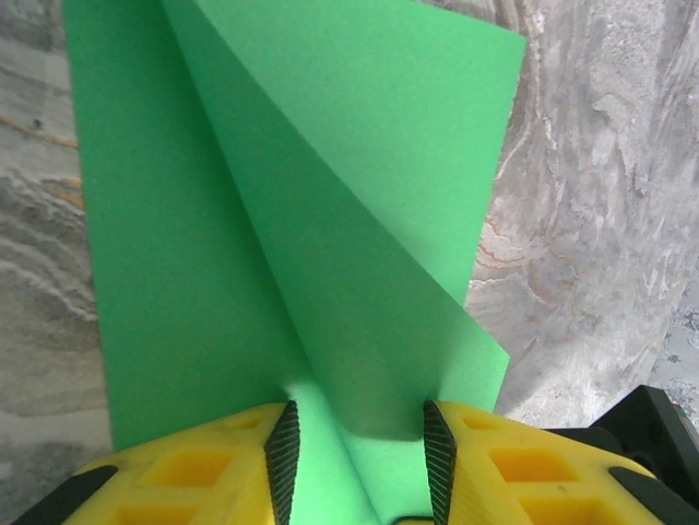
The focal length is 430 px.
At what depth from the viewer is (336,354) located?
85mm

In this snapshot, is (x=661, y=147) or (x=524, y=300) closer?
(x=524, y=300)

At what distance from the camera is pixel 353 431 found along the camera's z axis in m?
0.100

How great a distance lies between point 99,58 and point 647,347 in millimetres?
543

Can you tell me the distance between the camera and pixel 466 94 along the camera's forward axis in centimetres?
9.5

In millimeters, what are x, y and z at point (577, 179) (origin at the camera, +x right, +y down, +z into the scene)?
(86, -32, 165)

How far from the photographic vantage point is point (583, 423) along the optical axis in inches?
13.47

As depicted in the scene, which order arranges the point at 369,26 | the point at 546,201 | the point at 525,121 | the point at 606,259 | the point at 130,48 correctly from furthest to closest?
the point at 606,259 → the point at 546,201 → the point at 525,121 → the point at 369,26 → the point at 130,48

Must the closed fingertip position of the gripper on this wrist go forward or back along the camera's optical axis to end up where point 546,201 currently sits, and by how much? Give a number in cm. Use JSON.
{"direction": "forward", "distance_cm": 5.9}

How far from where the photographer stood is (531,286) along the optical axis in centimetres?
16.7

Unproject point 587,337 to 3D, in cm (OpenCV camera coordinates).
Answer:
(14.0, 4.5, 25.7)

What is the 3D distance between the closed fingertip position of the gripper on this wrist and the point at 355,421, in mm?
5

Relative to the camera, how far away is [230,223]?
67 mm

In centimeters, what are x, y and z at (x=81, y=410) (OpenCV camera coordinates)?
(-4.0, 2.2, 6.2)

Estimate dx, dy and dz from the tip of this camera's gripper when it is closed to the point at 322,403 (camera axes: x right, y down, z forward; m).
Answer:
(-0.008, -0.004, 0.002)

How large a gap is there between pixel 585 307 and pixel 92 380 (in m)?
0.238

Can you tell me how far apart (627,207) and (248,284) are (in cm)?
22.6

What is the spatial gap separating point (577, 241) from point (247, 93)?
0.171m

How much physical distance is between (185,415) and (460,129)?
0.081 metres

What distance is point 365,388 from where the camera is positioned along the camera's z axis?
3.61 inches

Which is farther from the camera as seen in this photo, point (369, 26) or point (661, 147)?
point (661, 147)

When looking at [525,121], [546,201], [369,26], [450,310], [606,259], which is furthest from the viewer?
[606,259]

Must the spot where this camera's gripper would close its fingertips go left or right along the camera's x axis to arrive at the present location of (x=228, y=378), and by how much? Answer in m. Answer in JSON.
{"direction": "left", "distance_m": 0.024}

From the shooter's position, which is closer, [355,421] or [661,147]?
[355,421]

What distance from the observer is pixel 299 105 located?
0.068m

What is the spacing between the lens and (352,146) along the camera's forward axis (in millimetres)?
78

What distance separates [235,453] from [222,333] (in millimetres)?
19
